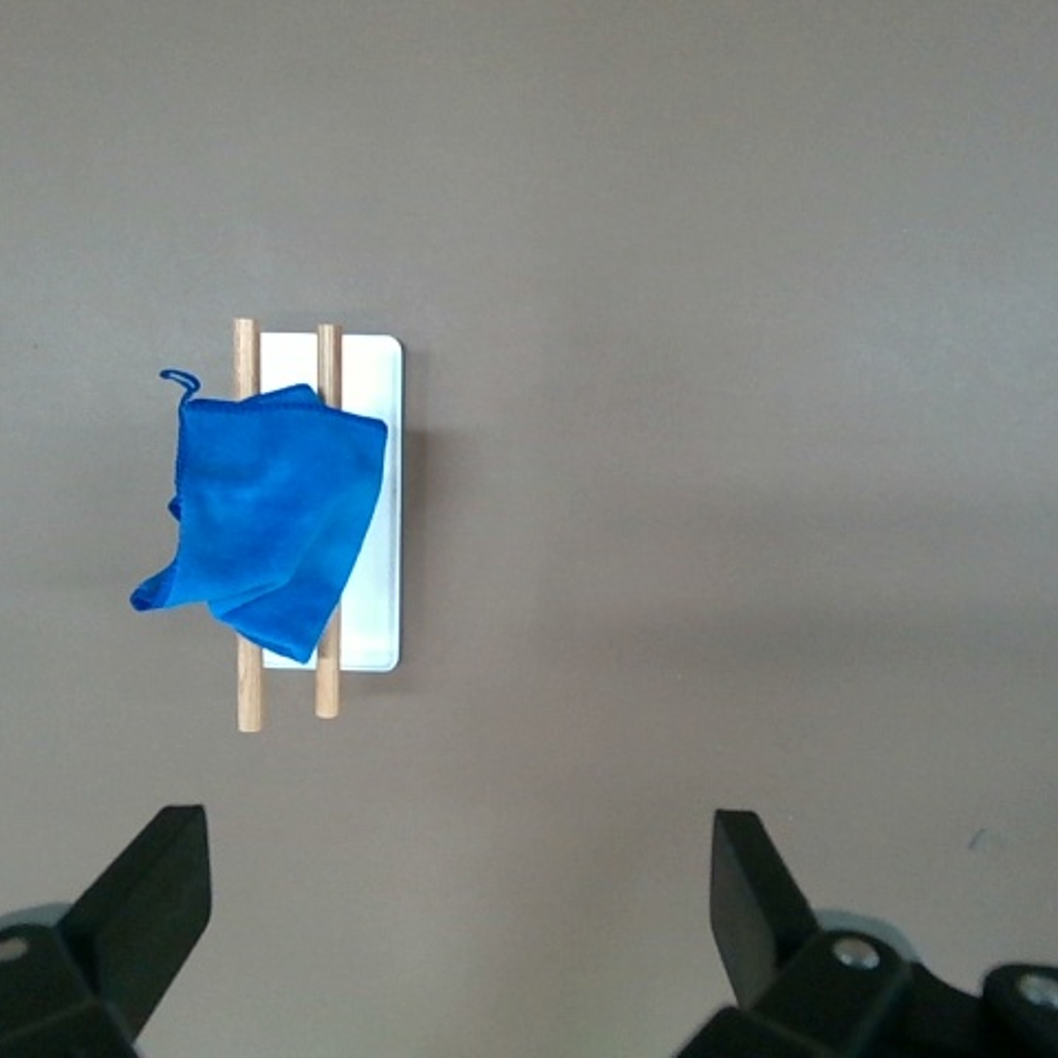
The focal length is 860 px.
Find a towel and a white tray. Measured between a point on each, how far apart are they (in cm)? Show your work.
Towel: at (278, 472), depth ≈ 45.9 cm
White tray: at (371, 358), depth ≈ 59.4 cm
Offset across the image ≈ 9.4 cm
Depth offset = 59.4 − 45.9 = 13.5 cm
Total distance = √(offset across the image² + depth offset²) = √(9.4² + 13.5²) = 16.5 cm
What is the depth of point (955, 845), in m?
0.656
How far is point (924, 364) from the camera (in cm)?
60.6
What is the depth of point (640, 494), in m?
0.619
